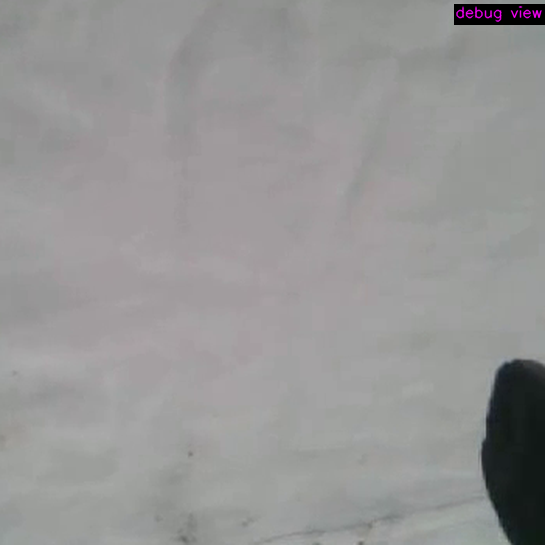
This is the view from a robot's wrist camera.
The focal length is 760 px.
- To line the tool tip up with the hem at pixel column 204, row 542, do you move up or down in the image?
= down
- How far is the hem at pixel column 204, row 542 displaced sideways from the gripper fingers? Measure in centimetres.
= right 0.4
